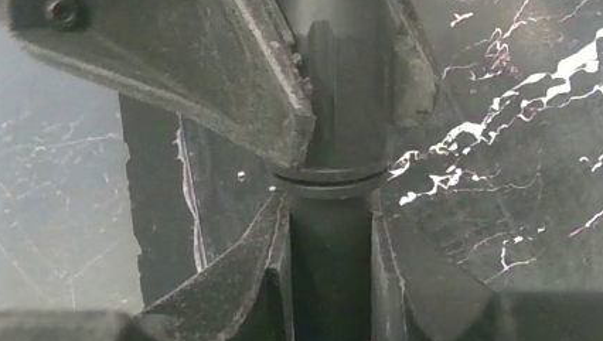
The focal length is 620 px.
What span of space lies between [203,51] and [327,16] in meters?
0.026

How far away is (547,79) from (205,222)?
0.817ft

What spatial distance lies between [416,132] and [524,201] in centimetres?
8.2

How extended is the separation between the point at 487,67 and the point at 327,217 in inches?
11.61

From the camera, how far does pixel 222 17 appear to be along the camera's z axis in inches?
4.25

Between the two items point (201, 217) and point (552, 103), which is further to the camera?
point (201, 217)

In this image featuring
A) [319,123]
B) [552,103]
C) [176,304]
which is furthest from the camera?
[552,103]

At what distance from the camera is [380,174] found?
118mm

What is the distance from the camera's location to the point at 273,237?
11.1cm

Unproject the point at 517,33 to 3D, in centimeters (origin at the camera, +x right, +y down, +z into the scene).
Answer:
(13.7, -8.7, 37.7)

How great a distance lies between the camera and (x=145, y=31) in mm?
128

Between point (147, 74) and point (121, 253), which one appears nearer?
point (147, 74)

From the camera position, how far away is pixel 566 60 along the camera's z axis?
1.167 ft

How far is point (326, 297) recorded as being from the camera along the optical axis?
0.401 ft

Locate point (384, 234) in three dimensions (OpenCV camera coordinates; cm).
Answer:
(1.5, 1.1, 11.1)

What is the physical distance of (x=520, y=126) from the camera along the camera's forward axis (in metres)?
0.358

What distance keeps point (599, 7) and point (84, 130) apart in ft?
1.358

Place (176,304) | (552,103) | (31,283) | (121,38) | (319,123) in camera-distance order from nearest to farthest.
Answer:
1. (176,304)
2. (319,123)
3. (121,38)
4. (552,103)
5. (31,283)

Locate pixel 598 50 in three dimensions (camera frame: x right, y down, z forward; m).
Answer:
(0.176, -0.071, 0.349)

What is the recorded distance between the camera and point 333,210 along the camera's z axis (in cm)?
11.7

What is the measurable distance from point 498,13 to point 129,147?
0.993ft

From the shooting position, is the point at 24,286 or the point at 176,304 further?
the point at 24,286

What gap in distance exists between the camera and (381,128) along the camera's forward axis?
0.114m
